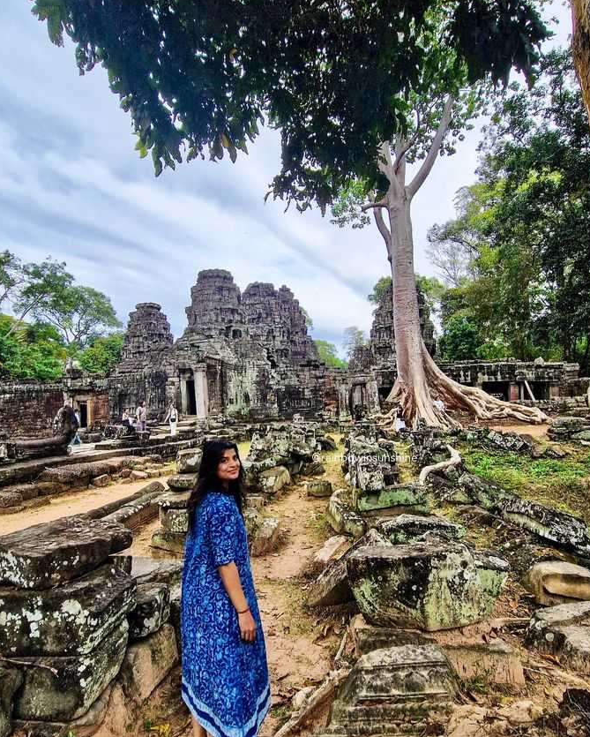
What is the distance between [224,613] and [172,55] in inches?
182

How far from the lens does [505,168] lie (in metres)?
16.4

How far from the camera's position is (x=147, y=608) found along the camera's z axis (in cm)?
215

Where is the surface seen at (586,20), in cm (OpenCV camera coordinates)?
(107, -127, 140)

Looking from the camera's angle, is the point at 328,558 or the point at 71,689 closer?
the point at 71,689

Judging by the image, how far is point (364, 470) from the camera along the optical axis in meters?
4.33

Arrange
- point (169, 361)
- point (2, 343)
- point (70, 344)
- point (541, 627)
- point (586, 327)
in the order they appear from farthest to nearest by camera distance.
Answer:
point (70, 344) → point (2, 343) → point (169, 361) → point (586, 327) → point (541, 627)

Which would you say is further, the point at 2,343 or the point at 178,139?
the point at 2,343

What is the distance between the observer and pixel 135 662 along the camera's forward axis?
2.00m

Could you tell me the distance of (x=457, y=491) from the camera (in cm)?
479

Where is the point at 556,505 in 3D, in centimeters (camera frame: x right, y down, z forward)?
(306, 160, 460)

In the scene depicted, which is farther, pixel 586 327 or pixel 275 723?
pixel 586 327

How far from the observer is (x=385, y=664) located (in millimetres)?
1789

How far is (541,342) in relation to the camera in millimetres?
20360

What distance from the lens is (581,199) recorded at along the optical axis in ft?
49.0

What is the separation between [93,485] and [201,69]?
7.03 m

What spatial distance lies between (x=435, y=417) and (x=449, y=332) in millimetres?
18924

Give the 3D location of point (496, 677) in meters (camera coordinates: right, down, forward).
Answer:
(0.93, 1.43, 1.82)

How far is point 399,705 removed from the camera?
1.60m

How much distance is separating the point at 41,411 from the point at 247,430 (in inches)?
649

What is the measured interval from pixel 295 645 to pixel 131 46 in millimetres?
5123

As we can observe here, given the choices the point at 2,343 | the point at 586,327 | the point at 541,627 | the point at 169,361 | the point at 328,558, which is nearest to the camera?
the point at 541,627

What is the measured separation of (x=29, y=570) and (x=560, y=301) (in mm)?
20133
